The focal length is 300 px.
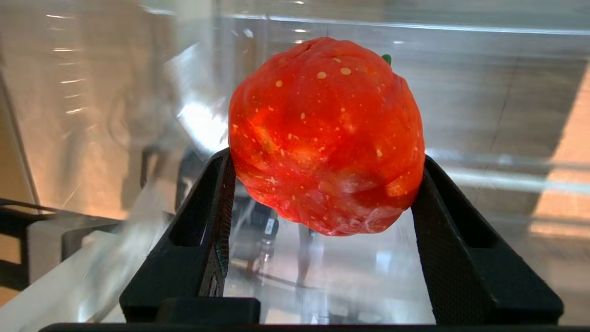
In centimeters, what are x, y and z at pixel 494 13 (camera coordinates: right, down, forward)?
(15.1, -11.7, 22.6)

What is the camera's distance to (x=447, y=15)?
9.09 inches

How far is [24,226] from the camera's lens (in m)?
0.497

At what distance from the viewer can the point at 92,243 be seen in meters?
0.467

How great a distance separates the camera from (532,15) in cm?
22.3

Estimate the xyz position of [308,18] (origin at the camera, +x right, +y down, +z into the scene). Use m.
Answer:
(0.009, -0.122, 0.245)

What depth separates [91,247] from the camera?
0.454 metres

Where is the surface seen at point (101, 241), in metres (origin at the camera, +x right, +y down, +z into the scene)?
(-0.311, 0.119, 0.471)

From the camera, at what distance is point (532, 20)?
0.738 ft

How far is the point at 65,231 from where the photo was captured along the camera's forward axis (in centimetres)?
48.0

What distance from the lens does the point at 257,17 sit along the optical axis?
248 millimetres

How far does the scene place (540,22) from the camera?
225 millimetres
